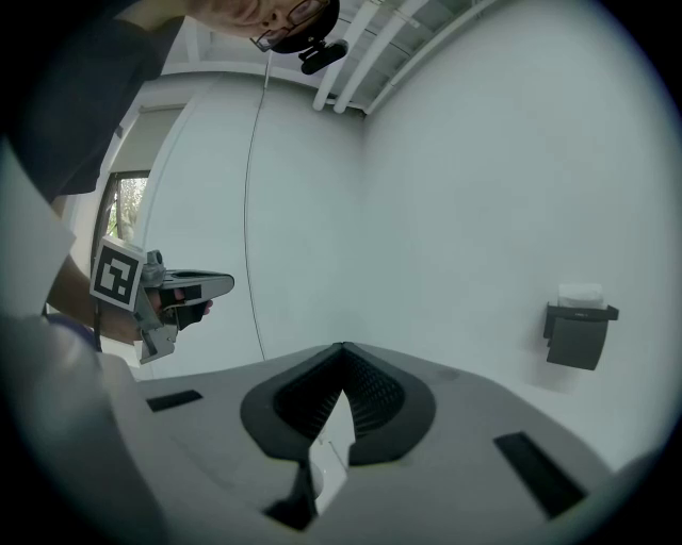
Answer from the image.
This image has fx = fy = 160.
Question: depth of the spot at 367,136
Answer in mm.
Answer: About 1291mm from the camera.

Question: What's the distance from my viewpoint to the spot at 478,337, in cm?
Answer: It's roughly 43.2cm from the lens.

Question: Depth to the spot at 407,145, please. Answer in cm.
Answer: Roughly 81.5cm from the viewpoint.

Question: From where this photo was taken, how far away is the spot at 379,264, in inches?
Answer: 39.5in.

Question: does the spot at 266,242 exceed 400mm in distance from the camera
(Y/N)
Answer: Y

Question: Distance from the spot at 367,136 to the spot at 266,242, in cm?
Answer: Straight line: 134.8cm.

